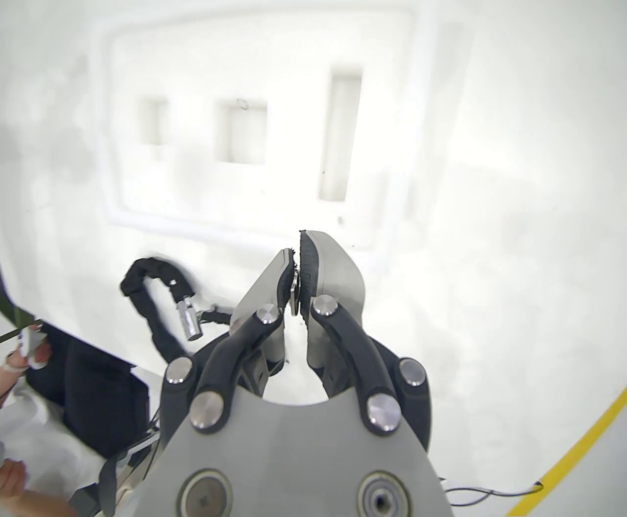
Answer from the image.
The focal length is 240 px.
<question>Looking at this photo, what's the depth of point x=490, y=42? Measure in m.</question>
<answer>The depth is 0.157 metres.</answer>
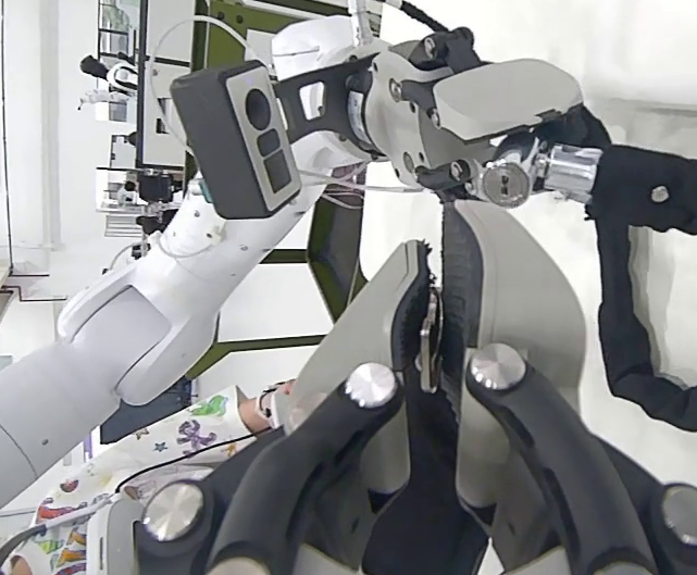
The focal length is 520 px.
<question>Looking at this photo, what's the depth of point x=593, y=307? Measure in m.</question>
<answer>The depth is 0.335 metres.</answer>
